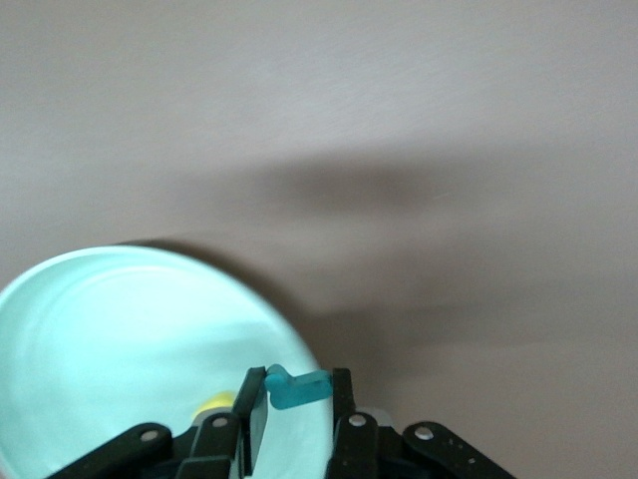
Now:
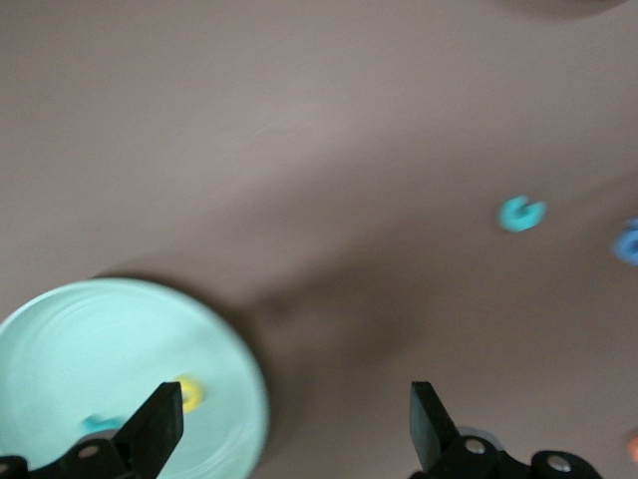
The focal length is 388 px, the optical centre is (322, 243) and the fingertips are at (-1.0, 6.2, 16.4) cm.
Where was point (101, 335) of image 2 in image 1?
[119, 321]
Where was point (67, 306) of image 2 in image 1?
[87, 276]
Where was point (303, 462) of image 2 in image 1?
out of view
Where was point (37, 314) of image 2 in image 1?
[51, 281]
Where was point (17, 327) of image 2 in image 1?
[26, 296]
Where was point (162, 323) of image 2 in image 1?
[196, 314]
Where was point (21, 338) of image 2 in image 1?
[30, 313]
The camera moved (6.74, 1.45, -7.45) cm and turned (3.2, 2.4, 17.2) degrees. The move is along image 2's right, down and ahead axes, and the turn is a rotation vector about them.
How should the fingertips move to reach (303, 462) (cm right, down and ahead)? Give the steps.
In image 1: out of view, so can't triangulate
Estimated depth ≈ 31.1 cm
Right of the camera = (x − centre x) × depth / focal length = (303 − 322) × 31.1 / 388 = -1.5 cm
Down from the camera = (y − centre y) × depth / focal length = (462 − 243) × 31.1 / 388 = 17.6 cm
Offset = (right, down, depth) − fingertips = (-1.5, 17.6, 31.1) − (-1.0, 6.2, 16.4) = (-0.5, 11.4, 14.7) cm
Between the fingers? no
